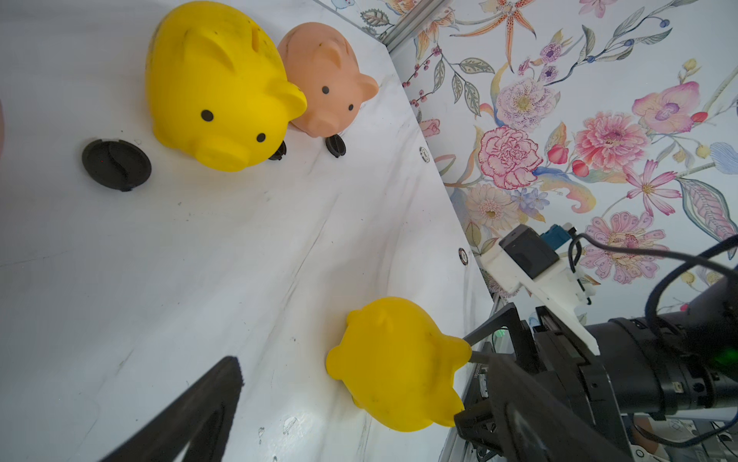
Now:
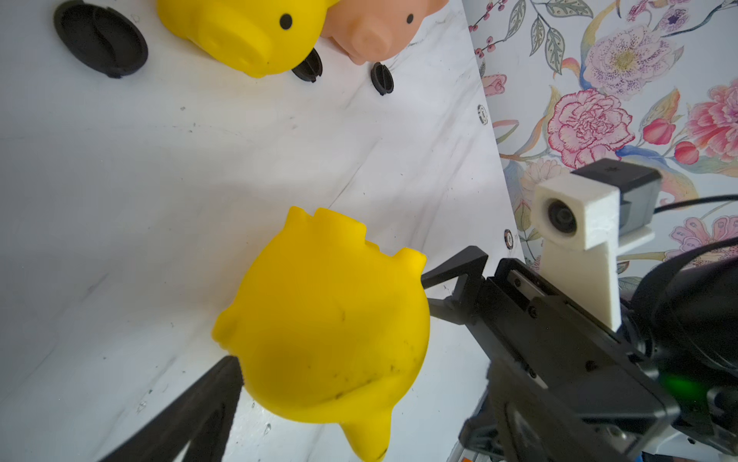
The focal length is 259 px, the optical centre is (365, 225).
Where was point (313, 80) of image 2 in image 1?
[279, 158]
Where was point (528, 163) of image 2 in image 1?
[469, 189]
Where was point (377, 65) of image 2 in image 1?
[330, 136]
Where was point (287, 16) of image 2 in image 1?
[262, 134]
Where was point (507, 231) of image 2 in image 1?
[461, 249]
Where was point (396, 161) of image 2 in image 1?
[356, 209]
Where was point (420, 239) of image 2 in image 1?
[385, 271]
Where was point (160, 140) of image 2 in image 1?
[164, 233]
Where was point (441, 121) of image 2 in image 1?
[389, 168]
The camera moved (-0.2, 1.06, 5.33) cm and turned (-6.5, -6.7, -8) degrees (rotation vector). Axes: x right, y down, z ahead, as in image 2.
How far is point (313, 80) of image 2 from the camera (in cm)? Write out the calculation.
Same point in image 1: (279, 158)
Lens distortion: small, but non-square pixels can throw off triangulation
Depth by eye: about 23.8 cm
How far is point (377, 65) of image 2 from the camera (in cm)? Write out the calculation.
Same point in image 1: (330, 136)
Lens distortion: small, but non-square pixels can throw off triangulation
Depth by eye: about 30.5 cm
